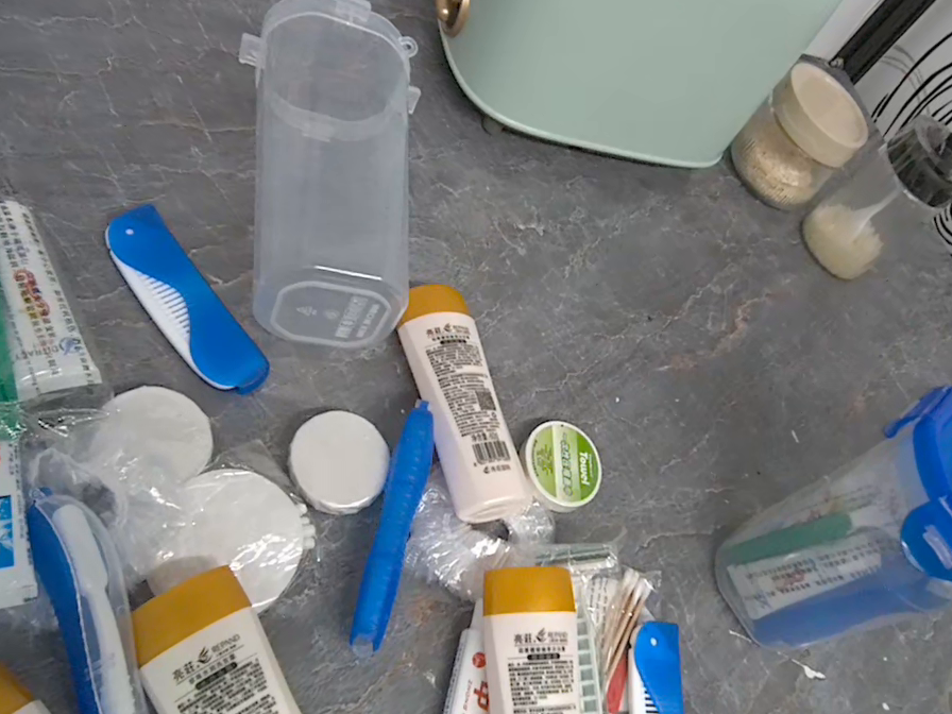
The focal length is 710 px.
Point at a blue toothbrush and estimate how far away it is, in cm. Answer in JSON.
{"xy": [173, 292], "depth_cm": 32.5}
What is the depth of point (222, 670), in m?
0.253
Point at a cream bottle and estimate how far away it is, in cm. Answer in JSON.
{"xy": [216, 686], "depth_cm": 25.0}
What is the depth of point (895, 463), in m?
0.302
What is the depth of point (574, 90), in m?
0.450
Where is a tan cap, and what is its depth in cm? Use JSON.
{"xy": [818, 111], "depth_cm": 54.1}
